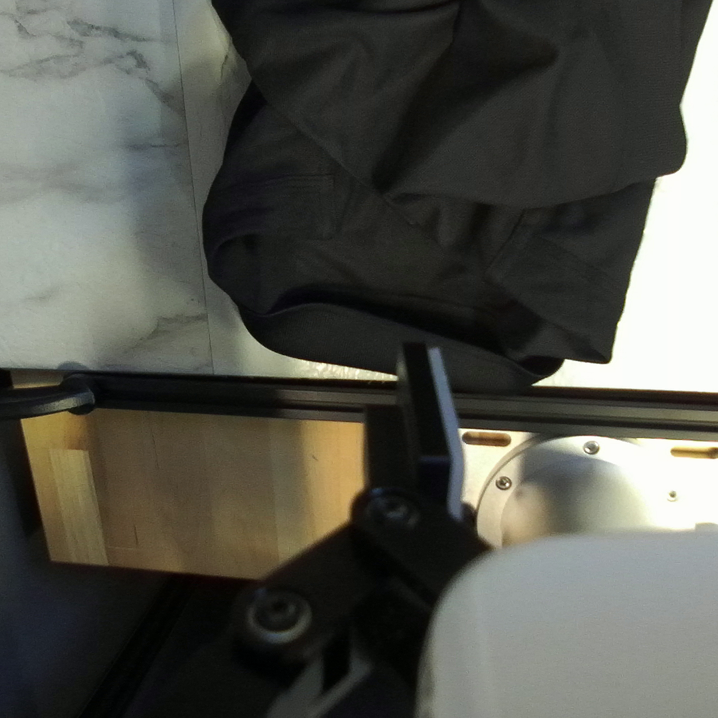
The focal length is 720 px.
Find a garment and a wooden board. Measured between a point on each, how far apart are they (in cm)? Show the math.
Garment: pixel (457, 135), depth ≈ 33.3 cm
Wooden board: pixel (177, 492), depth ≈ 50.6 cm
Gap across the image ≈ 25.6 cm
Depth gap = 50.6 - 33.3 = 17.3 cm
Total distance = √(gap across the image² + depth gap²) = √(25.6² + 17.3²) = 30.9 cm
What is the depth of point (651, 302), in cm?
39.1
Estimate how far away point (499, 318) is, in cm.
38.1
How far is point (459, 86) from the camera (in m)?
0.336
